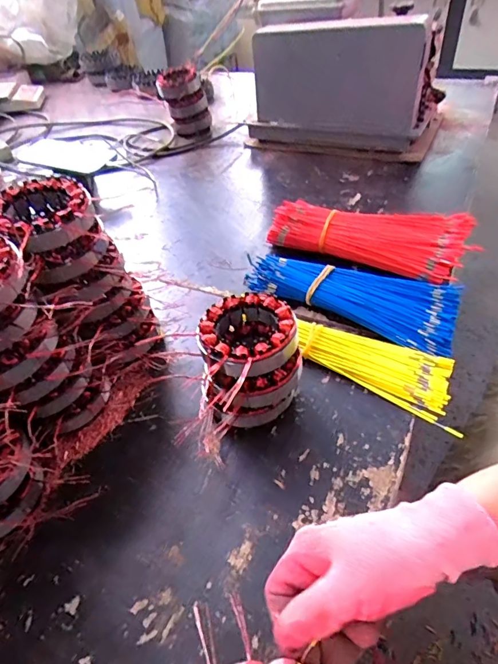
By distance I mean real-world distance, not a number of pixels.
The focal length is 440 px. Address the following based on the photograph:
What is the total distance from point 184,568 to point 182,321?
27.6 centimetres

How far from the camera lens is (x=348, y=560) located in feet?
0.825

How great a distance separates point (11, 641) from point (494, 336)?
1.216 meters

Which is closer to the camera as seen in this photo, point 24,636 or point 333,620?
point 333,620

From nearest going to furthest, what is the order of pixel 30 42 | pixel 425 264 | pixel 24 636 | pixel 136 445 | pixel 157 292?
pixel 24 636 → pixel 136 445 → pixel 425 264 → pixel 157 292 → pixel 30 42

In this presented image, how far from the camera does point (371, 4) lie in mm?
1804

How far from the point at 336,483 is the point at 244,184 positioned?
0.602 meters

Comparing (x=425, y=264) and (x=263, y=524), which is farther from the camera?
(x=425, y=264)

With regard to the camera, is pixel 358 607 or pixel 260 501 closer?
pixel 358 607

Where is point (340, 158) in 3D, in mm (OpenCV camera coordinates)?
(165, -312, 797)

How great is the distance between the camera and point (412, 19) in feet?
2.177

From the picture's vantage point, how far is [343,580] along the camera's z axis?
24.6cm

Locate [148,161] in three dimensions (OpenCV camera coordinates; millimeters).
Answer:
(-201, -342, 889)

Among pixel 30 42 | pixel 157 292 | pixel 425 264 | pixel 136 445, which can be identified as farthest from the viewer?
pixel 30 42

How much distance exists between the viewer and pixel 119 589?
33.6 cm

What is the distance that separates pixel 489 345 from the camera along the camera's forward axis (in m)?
1.174

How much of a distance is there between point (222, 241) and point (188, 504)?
1.286 feet

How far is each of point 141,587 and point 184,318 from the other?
29.1 cm

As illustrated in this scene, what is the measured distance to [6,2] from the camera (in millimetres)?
1344

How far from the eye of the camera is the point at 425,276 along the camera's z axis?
0.531 m

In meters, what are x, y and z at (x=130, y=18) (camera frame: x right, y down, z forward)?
(-0.492, -1.297, 1.838)

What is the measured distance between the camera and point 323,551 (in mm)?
266

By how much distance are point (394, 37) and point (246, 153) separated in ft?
1.050
